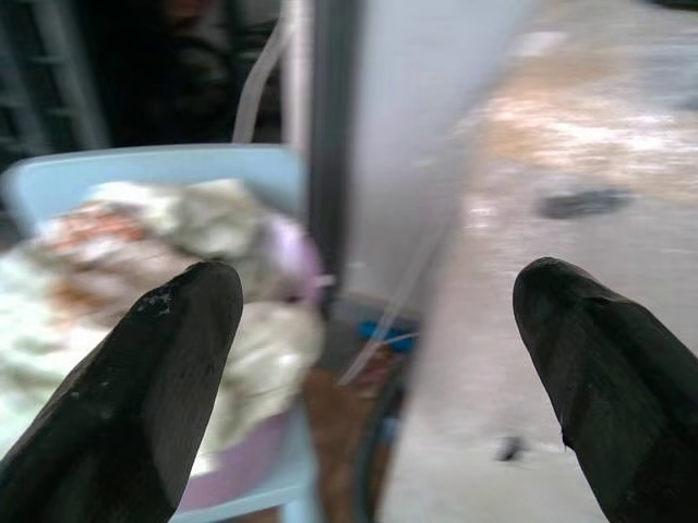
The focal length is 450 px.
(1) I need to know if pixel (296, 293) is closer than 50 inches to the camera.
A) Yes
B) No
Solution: A
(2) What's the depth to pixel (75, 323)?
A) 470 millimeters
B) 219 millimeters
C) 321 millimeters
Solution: C
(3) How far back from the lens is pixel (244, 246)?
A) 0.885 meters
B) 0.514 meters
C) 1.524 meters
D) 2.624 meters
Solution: B
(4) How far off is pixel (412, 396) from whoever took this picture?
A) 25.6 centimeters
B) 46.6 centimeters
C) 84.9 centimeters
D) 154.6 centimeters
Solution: B
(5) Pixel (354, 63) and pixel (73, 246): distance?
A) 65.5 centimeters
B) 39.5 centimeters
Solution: A
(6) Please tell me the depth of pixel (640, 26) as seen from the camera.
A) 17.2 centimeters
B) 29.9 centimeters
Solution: B
